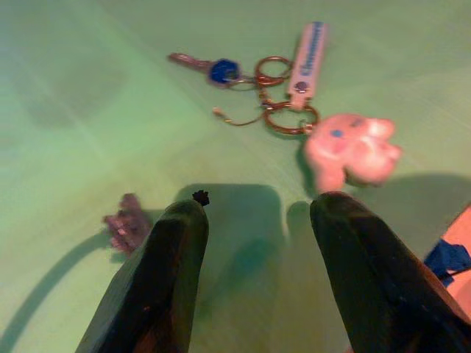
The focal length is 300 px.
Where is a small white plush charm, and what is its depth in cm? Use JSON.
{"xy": [355, 148], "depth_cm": 12.8}
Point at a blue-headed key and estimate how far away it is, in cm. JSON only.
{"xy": [213, 70], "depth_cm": 17.4}
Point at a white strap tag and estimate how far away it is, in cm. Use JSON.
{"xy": [307, 57], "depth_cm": 17.2}
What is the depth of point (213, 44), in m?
0.20
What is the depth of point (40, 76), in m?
0.19
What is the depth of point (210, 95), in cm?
17.7
